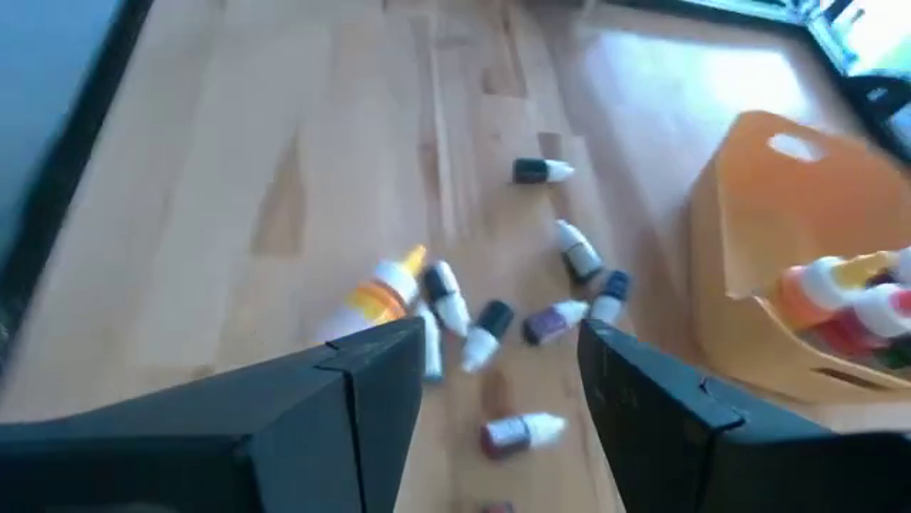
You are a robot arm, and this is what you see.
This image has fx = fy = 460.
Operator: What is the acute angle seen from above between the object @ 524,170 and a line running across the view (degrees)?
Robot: 7
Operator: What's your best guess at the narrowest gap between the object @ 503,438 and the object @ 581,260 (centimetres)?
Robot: 9.8
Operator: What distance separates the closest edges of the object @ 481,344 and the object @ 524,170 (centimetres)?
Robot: 11.3
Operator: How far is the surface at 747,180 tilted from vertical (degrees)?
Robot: 9
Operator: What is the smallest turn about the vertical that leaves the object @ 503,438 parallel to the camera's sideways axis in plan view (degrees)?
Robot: 13
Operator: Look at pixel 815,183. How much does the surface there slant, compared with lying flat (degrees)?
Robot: 81
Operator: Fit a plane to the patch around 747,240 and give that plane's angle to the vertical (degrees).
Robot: 89
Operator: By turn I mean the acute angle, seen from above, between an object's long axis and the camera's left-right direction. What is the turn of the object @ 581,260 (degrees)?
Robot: 63
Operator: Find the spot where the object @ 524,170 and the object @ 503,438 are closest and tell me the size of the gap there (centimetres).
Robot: 17.5
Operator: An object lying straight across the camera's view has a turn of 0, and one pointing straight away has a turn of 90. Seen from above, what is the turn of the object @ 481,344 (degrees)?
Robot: 62
